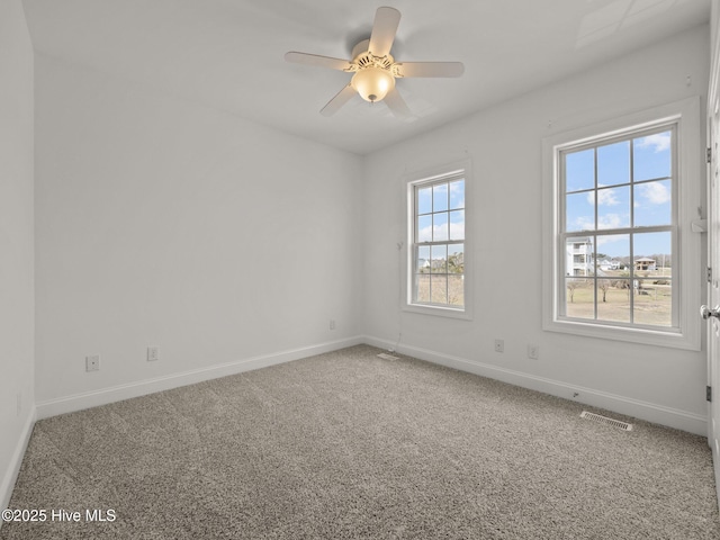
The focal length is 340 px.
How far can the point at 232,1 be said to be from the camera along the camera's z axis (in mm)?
1984

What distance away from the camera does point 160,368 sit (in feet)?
9.80

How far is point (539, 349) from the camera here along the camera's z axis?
2.96 m

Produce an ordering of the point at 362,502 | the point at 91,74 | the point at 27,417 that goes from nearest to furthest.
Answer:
the point at 362,502 < the point at 27,417 < the point at 91,74

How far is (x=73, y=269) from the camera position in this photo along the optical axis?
2559 millimetres

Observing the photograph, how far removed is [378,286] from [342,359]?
1100 millimetres

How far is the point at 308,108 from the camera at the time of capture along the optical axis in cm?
330

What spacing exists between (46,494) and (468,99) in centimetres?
396

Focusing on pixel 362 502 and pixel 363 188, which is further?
pixel 363 188

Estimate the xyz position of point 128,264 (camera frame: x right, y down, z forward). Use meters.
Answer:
(-1.93, -0.04, 2.82)

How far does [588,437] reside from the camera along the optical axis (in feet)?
7.16

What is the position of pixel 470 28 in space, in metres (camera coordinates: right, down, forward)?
(0.73, -1.59, 2.22)

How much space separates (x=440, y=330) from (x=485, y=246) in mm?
1050

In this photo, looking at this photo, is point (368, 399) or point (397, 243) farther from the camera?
point (397, 243)

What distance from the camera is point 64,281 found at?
252cm

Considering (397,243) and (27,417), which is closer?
(27,417)

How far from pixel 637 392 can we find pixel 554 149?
1.99m

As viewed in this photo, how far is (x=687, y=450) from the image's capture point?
2.01 m

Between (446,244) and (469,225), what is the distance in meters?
0.44

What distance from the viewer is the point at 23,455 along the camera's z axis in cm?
194

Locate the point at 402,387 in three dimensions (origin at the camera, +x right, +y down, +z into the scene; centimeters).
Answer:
(38, 107, 305)

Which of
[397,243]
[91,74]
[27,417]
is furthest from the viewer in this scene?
[397,243]

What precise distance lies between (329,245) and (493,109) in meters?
2.34
